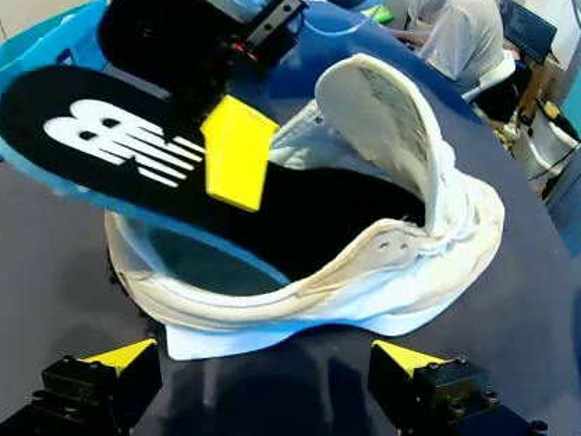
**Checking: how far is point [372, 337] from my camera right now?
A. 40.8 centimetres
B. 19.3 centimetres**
B

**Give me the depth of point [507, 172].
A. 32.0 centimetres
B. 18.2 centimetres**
A

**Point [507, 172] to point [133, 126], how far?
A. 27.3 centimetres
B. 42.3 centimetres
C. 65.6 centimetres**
B

